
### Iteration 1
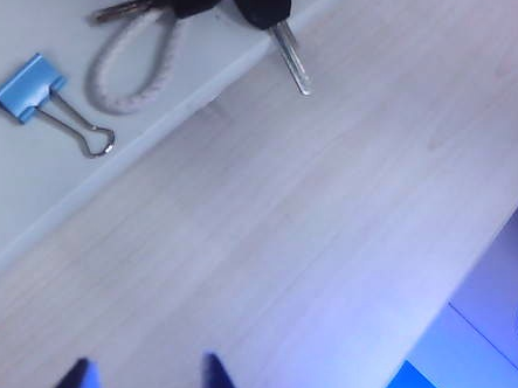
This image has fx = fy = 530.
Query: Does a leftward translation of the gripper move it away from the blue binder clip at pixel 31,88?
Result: No
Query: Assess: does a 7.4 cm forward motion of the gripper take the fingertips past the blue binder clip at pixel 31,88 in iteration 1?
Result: No

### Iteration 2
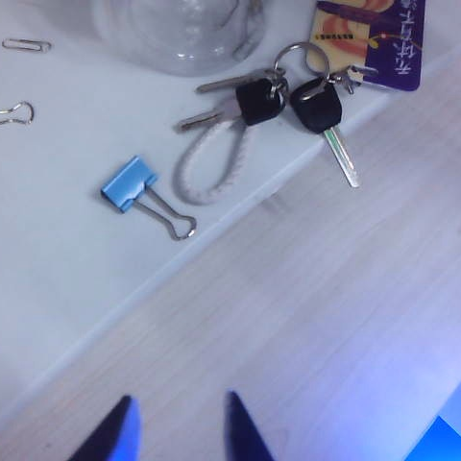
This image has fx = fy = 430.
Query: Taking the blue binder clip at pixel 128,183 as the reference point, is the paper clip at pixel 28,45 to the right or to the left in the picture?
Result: Left
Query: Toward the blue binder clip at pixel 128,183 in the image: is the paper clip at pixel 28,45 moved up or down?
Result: Down
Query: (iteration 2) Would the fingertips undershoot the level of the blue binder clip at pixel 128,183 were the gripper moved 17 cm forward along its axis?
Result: No
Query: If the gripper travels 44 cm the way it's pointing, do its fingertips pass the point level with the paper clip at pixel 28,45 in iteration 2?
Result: Yes
